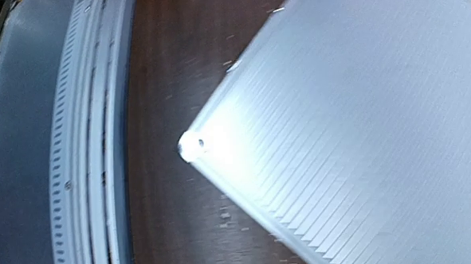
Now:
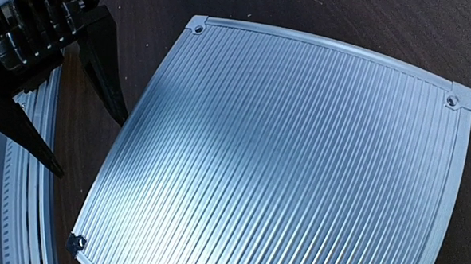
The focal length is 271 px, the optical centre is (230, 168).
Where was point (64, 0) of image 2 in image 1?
moved
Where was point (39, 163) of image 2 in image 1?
[108, 68]
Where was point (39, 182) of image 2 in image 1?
[108, 88]
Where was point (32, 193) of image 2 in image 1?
[97, 100]
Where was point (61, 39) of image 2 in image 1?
moved
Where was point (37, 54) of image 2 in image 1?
moved
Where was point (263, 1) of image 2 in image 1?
out of view
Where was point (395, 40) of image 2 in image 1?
out of view
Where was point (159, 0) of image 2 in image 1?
out of view
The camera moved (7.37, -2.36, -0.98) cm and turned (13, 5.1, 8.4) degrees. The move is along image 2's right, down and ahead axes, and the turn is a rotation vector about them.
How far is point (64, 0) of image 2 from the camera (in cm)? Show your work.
Same point in image 1: it moved, so can't triangulate
Depth: about 6.8 cm
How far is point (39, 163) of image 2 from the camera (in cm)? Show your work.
Same point in image 1: (108, 68)
Lens distortion: too large to triangulate
Depth: about 30.8 cm
